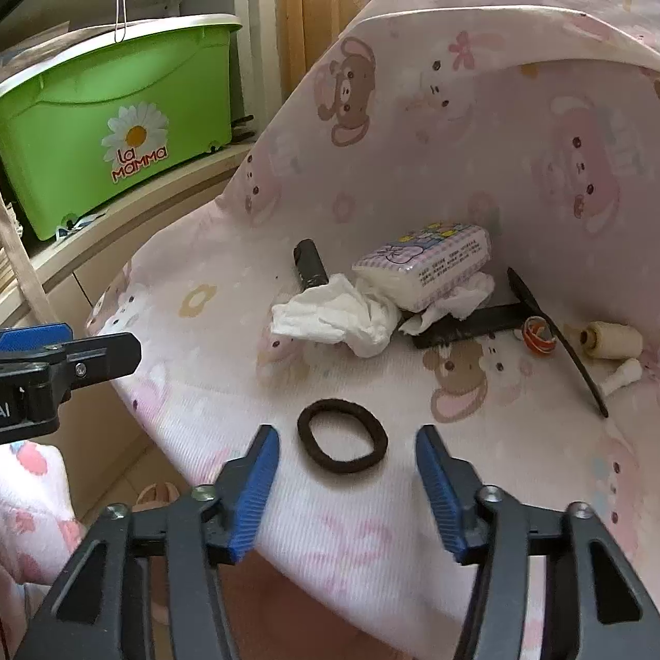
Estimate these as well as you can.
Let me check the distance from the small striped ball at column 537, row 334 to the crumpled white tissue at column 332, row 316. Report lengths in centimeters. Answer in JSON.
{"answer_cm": 12.2}
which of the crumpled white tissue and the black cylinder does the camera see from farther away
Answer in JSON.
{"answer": "black cylinder"}
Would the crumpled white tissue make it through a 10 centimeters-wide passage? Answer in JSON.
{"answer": true}
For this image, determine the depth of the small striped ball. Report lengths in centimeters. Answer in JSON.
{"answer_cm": 16.7}
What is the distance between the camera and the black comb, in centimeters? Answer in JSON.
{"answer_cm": 17.9}
